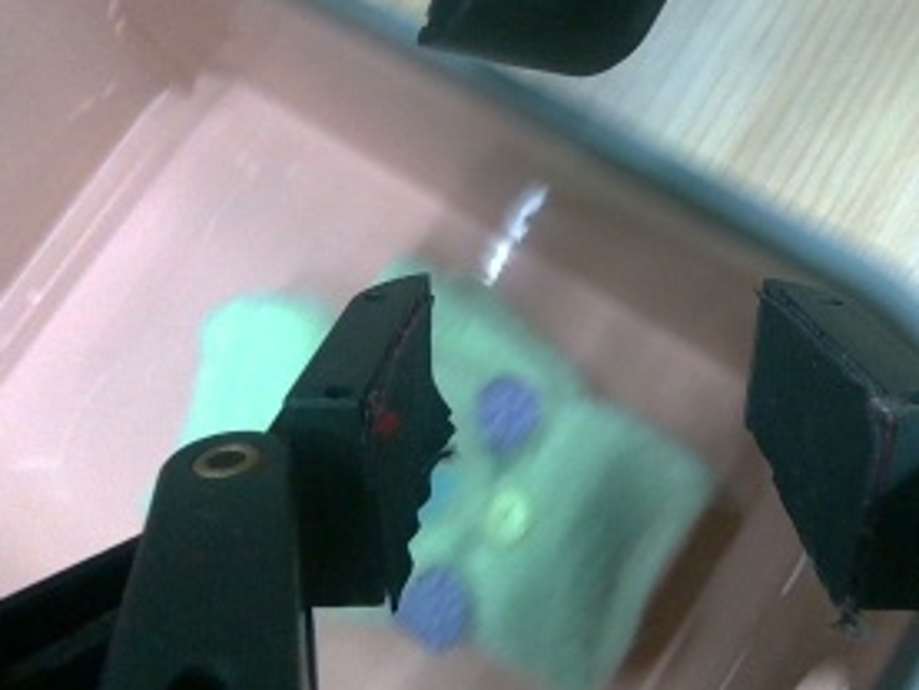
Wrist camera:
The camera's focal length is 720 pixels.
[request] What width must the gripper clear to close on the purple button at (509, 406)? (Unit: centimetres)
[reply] About 1.5 cm
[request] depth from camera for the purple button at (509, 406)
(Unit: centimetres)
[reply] About 16.1 cm
